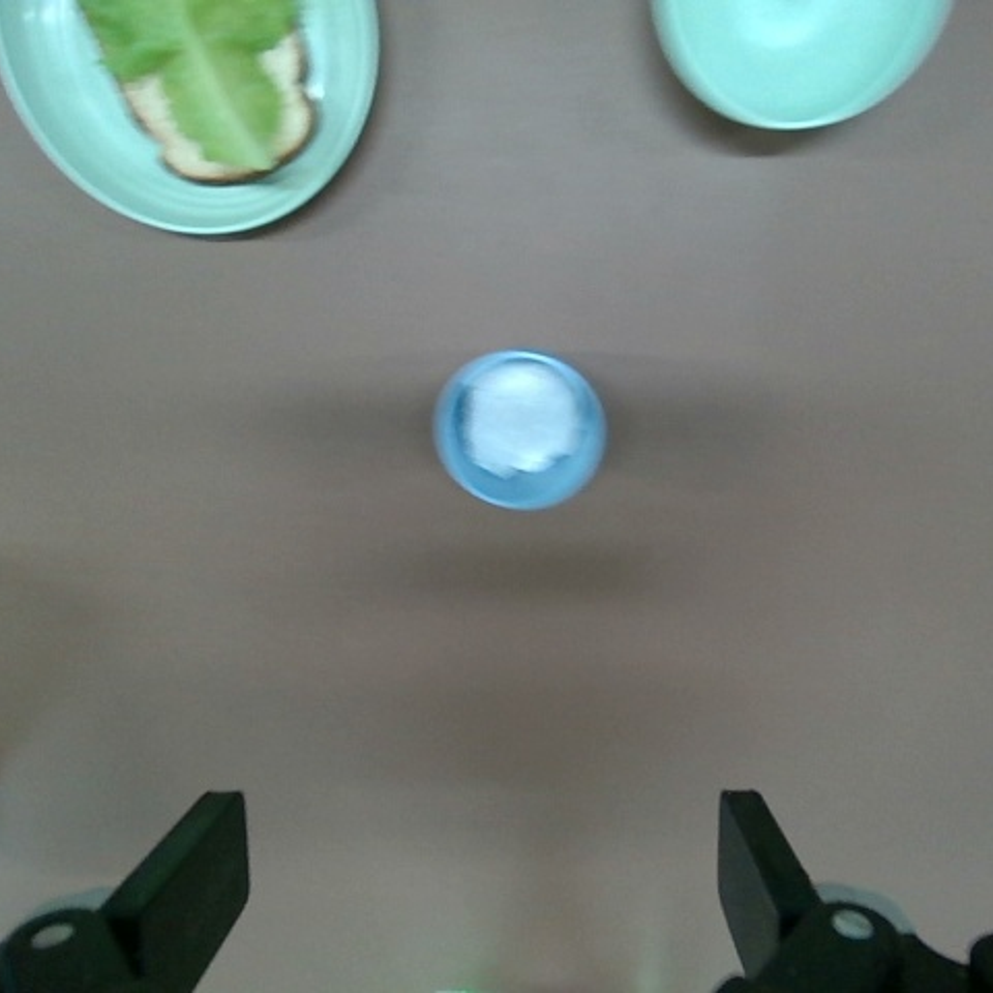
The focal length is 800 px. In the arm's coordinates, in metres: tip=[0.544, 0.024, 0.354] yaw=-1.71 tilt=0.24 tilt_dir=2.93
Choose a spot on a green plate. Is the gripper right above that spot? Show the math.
Green plate: at (774, 63)
Spot straight below the gripper: (526, 438)
Error right in the picture ≈ 0.135 m
Error up in the picture ≈ 0.196 m
Picture right, in the arm's axes = (cos(yaw), sin(yaw)) = (cos(-1.71), sin(-1.71)) = (-0.139, -0.990)
Picture up, in the arm's axes = (-sin(yaw), cos(yaw)) = (0.990, -0.139)
Move = error right · picture right + error up · picture up = 0.135 · (-0.139, -0.990) + 0.196 · (0.990, -0.139) = (0.175, -0.161) m
Target = tip + move = (0.544, 0.024) + (0.175, -0.161) = (0.719, -0.137) m
Length of the move = √(0.175² + (-0.161)²) = 0.238 m
Lined up (within 0.02 m)? 0.238 ≥ 0.02, so no
